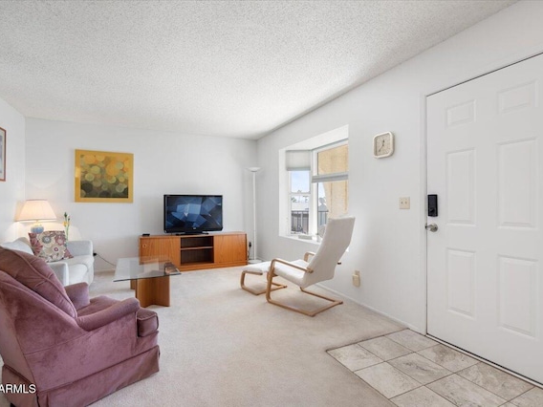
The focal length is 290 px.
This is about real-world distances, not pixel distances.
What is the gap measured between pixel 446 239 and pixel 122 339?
8.28 ft

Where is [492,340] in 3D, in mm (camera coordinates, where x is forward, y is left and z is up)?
(2087, -1593, -987)

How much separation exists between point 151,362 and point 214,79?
2725 millimetres

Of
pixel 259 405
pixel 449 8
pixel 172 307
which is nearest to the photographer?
pixel 259 405

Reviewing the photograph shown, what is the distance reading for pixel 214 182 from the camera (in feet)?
19.1

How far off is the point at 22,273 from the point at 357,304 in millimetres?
3008

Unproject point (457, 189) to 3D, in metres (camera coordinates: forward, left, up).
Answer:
(2.34, -1.50, 0.11)

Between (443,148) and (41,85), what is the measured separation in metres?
4.26

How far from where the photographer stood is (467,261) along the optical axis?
7.43 feet

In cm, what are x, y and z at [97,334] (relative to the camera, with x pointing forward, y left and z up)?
(168, 100, -76)

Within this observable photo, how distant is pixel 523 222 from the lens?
1938mm

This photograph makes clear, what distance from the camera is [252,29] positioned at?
7.45 ft

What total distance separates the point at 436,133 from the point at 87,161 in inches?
200

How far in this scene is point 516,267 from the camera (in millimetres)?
1971

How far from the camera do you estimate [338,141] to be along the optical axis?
437cm

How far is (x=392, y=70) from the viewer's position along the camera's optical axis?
9.54 feet

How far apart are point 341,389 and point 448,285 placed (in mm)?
1282

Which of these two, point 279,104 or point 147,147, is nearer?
point 279,104

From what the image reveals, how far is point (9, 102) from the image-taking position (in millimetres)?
3906

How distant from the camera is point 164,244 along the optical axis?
4.89 meters

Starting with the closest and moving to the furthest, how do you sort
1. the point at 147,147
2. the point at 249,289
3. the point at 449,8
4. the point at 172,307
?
the point at 449,8
the point at 172,307
the point at 249,289
the point at 147,147

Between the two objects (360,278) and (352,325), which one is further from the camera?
(360,278)

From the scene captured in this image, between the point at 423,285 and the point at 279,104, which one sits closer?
the point at 423,285
